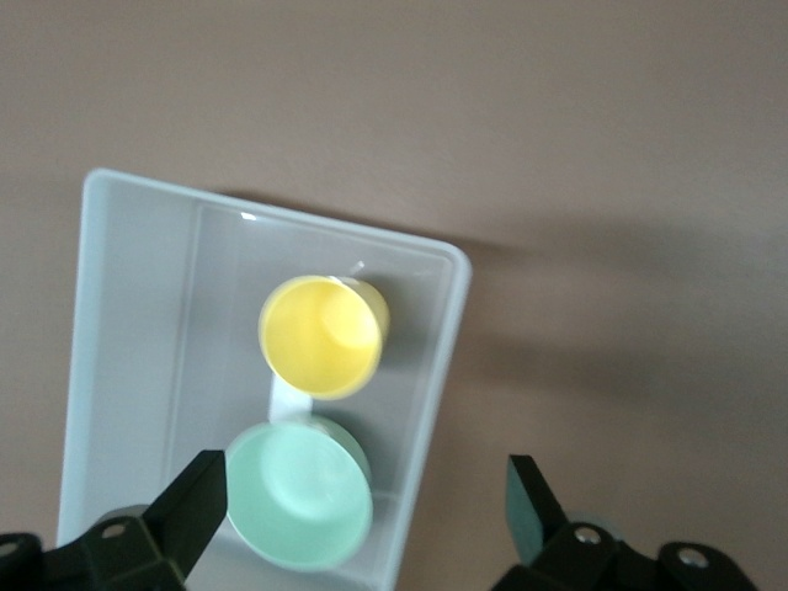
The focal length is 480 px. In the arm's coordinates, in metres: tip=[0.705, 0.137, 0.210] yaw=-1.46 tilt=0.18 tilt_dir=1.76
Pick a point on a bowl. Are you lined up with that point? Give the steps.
Bowl: at (298, 510)
Where the gripper would land: (433, 351)
Gap right in the image ~ -0.120 m
Gap up in the image ~ -0.144 m
Image right, in the arm's axes = (cos(yaw), sin(yaw)) = (cos(-1.46), sin(-1.46)) = (0.111, -0.994)
Image up, in the arm's axes = (-sin(yaw), cos(yaw)) = (0.994, 0.111)
Move = gap right * image right + gap up * image up = -0.120 * (0.111, -0.994) + (-0.144) * (0.994, 0.111) = (-0.156, 0.103) m
New position = tip + move = (0.705, 0.137) + (-0.156, 0.103) = (0.549, 0.240) m
Length of the move = sqrt((-0.156)**2 + 0.103**2) = 0.187 m
Lined up (within 0.02 m)? 0.187 >= 0.02, so no
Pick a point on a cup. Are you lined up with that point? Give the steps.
Cup: at (321, 336)
Where the gripper would land: (433, 351)
Gap right in the image ~ -0.085 m
Gap up in the image ~ 0.013 m
Image right, in the arm's axes = (cos(yaw), sin(yaw)) = (cos(-1.46), sin(-1.46)) = (0.111, -0.994)
Image up, in the arm's axes = (-sin(yaw), cos(yaw)) = (0.994, 0.111)
Move = gap right * image right + gap up * image up = -0.085 * (0.111, -0.994) + 0.013 * (0.994, 0.111) = (0.003, 0.086) m
New position = tip + move = (0.705, 0.137) + (0.003, 0.086) = (0.708, 0.223) m
Length of the move = sqrt(0.003**2 + 0.086**2) = 0.086 m
Lined up (within 0.02 m)? 0.086 >= 0.02, so no
